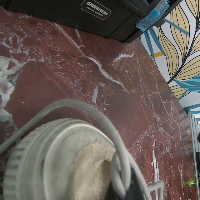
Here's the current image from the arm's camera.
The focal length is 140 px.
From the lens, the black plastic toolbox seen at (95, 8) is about 21.8 cm away.
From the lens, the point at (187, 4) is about 41.7 cm away.
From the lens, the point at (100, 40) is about 30.1 cm away.
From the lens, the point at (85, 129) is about 12.9 cm away.
